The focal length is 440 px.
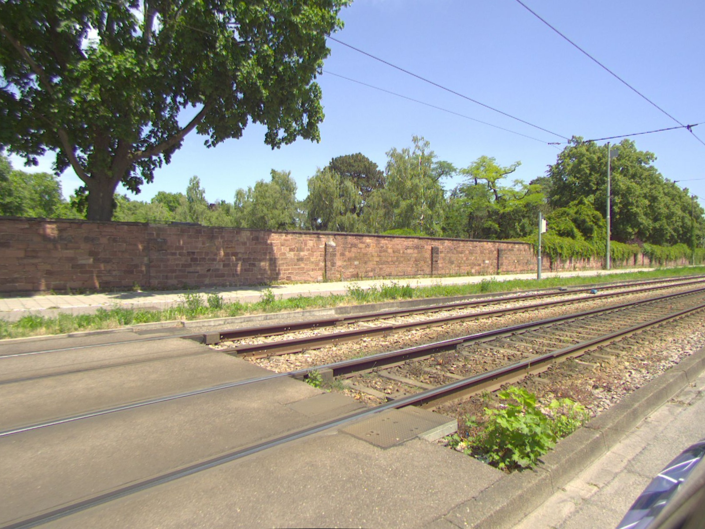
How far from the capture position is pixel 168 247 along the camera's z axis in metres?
13.6

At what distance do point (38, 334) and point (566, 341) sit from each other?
901 centimetres

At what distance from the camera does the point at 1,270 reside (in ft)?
34.9

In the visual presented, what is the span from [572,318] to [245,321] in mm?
7644

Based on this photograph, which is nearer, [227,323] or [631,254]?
[227,323]

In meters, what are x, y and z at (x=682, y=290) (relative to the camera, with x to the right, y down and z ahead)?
(14.81, 1.14, 20.86)

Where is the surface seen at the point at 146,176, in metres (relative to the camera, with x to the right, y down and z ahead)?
(-8.23, -3.36, 16.91)

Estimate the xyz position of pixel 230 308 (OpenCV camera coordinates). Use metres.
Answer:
(-2.73, 0.96, 9.64)

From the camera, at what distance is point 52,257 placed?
11.4m

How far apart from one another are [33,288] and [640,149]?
252ft

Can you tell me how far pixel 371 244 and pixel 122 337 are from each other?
14186mm

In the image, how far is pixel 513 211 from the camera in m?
58.9

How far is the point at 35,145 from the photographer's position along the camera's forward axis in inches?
463

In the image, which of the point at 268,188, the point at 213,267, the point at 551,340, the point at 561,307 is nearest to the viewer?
the point at 551,340

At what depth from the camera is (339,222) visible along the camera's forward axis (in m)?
54.4

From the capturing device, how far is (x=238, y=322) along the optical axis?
8809 mm

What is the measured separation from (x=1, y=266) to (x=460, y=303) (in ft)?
40.7

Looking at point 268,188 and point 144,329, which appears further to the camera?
point 268,188

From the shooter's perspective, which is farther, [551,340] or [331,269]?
[331,269]

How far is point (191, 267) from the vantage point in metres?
14.1

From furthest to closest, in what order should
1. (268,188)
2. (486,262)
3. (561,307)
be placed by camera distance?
(268,188) > (486,262) > (561,307)

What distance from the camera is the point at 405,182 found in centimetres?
4697

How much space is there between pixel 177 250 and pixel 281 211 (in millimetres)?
59684
